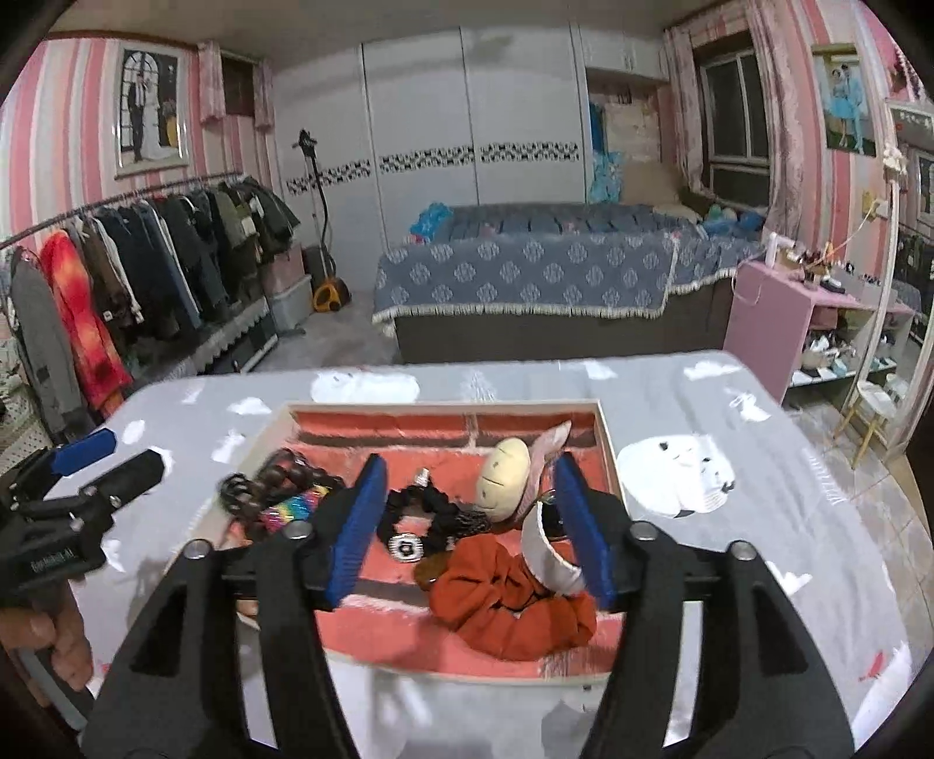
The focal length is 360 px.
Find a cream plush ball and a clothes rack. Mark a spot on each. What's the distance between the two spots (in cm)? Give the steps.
Cream plush ball: pixel (501, 483), depth: about 22.6 cm
Clothes rack: pixel (222, 175), depth: about 178.8 cm
Offset in the image plane: about 222.6 cm
Depth offset = 178.8 - 22.6 = 156.2 cm
Total distance = sqrt(offset in the image plane^2 + depth offset^2) = sqrt(222.6^2 + 156.2^2) = 271.9 cm
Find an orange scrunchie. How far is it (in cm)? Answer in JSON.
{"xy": [484, 583], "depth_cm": 17.5}
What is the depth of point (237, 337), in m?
2.003
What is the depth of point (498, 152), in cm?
282.0
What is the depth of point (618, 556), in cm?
6.5
